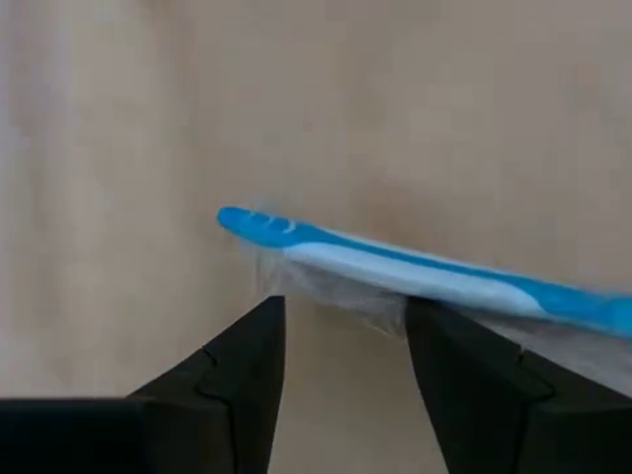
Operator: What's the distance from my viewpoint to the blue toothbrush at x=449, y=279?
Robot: 0.098 meters
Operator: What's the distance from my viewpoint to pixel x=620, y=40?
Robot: 0.101 meters
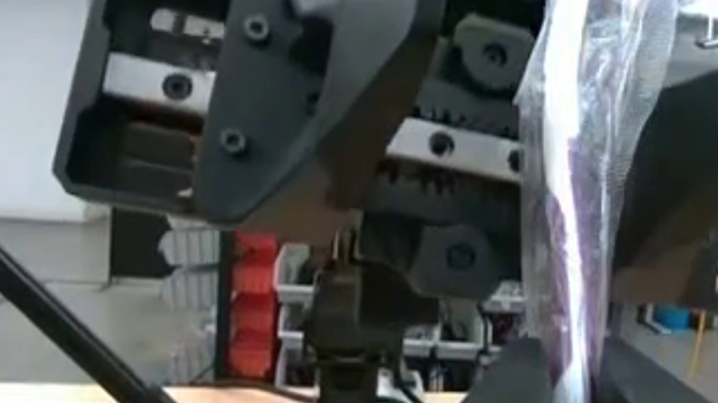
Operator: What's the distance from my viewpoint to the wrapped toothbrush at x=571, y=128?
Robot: 0.099 meters
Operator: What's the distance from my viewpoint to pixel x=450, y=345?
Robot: 2.343 meters
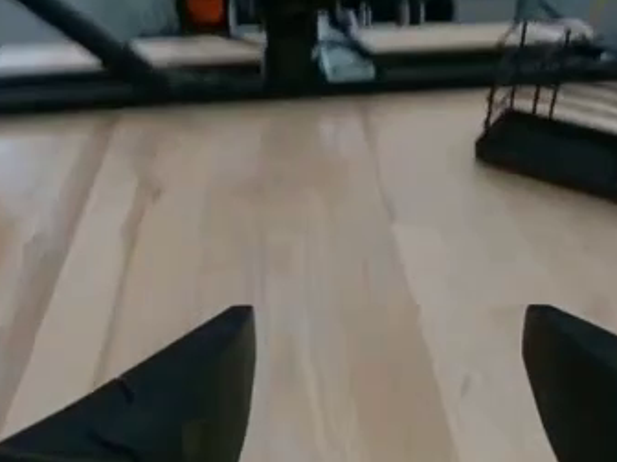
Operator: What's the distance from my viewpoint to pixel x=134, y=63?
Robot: 0.583 meters
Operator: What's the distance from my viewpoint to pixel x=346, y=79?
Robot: 0.601 meters
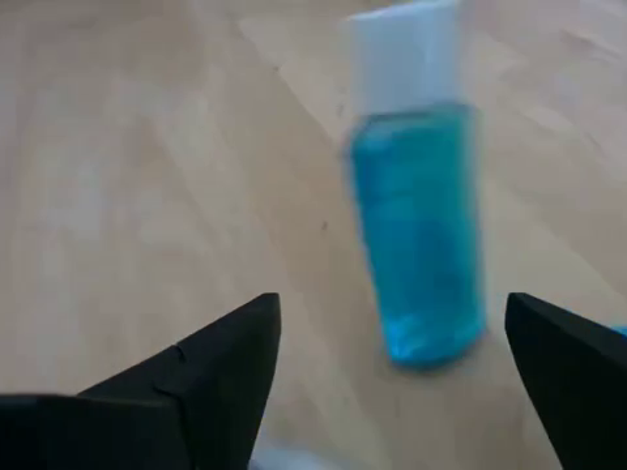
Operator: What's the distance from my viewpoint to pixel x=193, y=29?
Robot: 0.324 meters
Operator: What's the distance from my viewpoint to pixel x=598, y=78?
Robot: 0.225 meters
